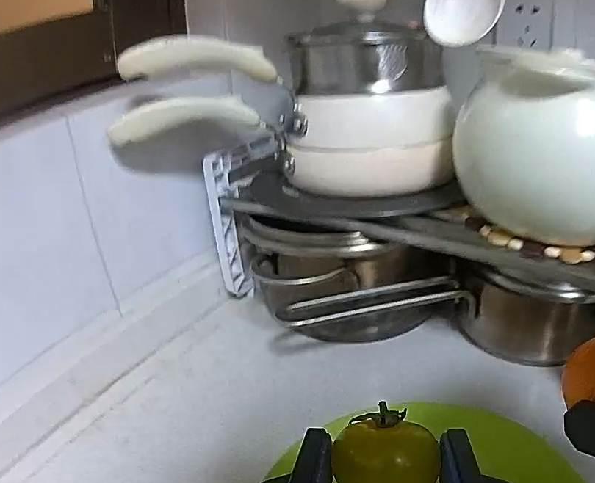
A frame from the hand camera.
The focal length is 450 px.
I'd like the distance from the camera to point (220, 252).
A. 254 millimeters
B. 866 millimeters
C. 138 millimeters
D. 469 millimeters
D
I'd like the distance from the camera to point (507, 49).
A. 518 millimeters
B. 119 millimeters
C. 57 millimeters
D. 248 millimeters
D
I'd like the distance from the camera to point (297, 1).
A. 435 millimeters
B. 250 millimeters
A
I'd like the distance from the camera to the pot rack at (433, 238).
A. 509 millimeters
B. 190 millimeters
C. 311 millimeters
C
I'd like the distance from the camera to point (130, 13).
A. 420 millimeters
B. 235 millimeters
A
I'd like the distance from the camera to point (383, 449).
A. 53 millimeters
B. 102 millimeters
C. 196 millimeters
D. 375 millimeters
B
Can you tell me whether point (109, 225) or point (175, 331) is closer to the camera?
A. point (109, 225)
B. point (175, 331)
A
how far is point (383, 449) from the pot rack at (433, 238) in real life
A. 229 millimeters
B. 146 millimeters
A
